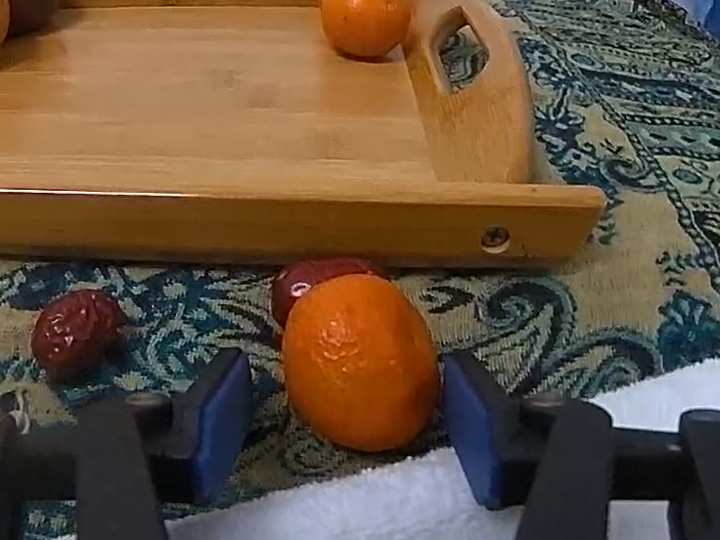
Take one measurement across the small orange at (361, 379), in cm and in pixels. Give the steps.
Actual size: about 3.8 cm
Endpoints: (351, 274), (369, 451)
Size in the image = sqrt((369 - 351)^2 + (451 - 274)^2) = 178 px
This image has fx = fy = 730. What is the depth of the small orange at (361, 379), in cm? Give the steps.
Distance = focal length * actual size / size in the image = 730 * 3.8 / 178 = 15.6 cm
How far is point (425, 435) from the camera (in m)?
0.159
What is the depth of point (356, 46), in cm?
33.4
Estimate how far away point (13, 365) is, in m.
0.177
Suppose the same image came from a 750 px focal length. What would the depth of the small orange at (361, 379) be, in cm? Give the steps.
Distance = focal length * actual size / size in the image = 750 * 3.8 / 178 = 16.0 cm
